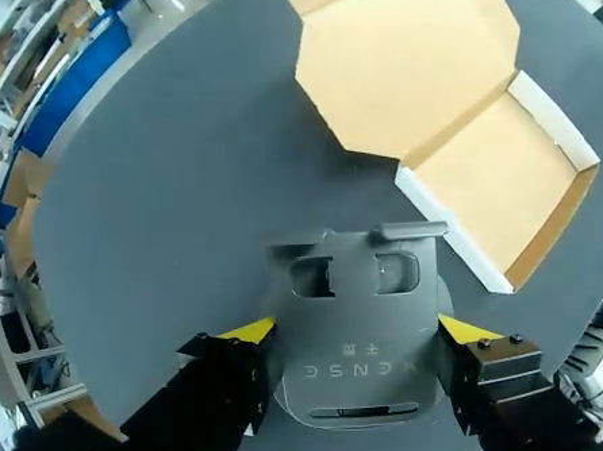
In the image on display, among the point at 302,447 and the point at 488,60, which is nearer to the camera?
the point at 488,60

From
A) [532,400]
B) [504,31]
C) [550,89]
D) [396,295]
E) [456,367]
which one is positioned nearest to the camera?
[532,400]

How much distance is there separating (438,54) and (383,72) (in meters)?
0.063

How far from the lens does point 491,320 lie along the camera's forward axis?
0.711 ft

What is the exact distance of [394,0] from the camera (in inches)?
6.96

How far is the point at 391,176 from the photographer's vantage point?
10.02 inches

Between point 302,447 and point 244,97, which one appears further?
point 244,97

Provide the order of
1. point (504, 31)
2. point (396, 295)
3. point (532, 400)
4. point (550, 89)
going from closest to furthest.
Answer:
point (532, 400)
point (396, 295)
point (504, 31)
point (550, 89)

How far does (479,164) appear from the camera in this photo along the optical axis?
0.789 ft

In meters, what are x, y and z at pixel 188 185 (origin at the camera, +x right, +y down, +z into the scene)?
(-0.124, -0.042, 0.291)

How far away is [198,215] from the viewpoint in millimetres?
283

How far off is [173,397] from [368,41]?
0.239 meters

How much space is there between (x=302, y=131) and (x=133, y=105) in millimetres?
267

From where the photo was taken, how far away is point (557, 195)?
8.58 inches

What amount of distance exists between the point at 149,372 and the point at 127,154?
26.7 cm

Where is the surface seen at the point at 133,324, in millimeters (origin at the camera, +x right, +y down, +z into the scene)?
(-206, 115, 282)

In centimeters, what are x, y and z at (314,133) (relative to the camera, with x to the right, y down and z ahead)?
(1.1, -9.2, 27.5)

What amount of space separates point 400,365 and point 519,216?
231mm

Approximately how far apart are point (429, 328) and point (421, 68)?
206mm

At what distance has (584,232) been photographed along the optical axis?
0.204 m

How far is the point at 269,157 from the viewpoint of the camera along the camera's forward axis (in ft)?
0.914

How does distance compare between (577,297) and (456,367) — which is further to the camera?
(577,297)

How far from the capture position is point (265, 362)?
0.305ft
